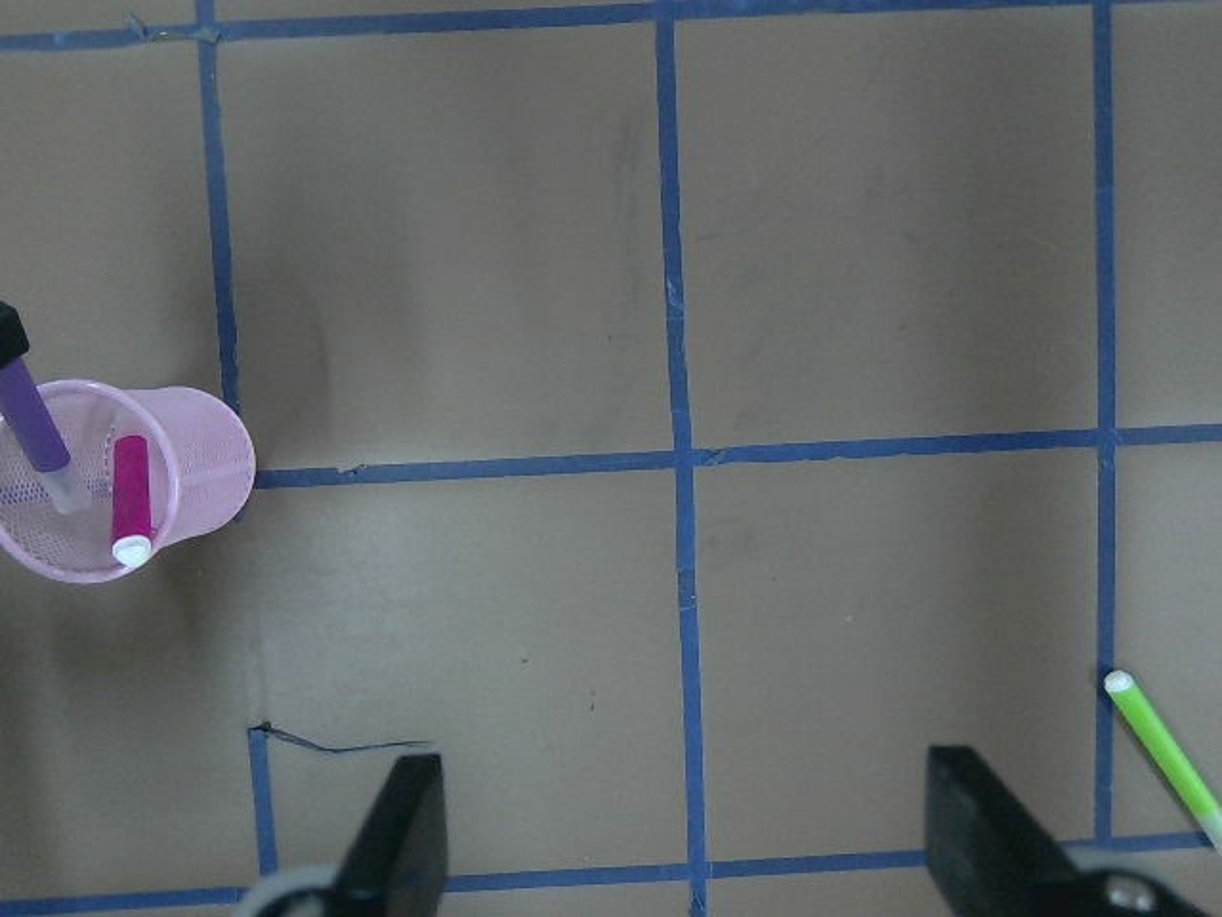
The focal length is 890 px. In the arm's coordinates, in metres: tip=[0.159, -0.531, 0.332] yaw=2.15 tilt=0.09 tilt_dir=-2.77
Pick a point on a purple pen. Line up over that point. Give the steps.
Purple pen: pixel (23, 409)
Spot straight below the gripper: (628, 549)
Error right in the image ≈ -0.251 m
Error up in the image ≈ 0.080 m
Image right, in the arm's axes = (cos(yaw), sin(yaw)) = (cos(2.15), sin(2.15)) = (-0.547, 0.837)
Image up, in the arm's axes = (-sin(yaw), cos(yaw)) = (-0.837, -0.547)
Move = error right × image right + error up × image up = -0.251 × (-0.547, 0.837) + 0.080 × (-0.837, -0.547) = (0.070, -0.254) m
Target = tip + move = (0.159, -0.531) + (0.070, -0.254) = (0.229, -0.785) m
Distance to move = √(0.070² + (-0.254)²) = 0.263 m
Lined up already (within 0.02 m)? 0.263 ≥ 0.02, so no
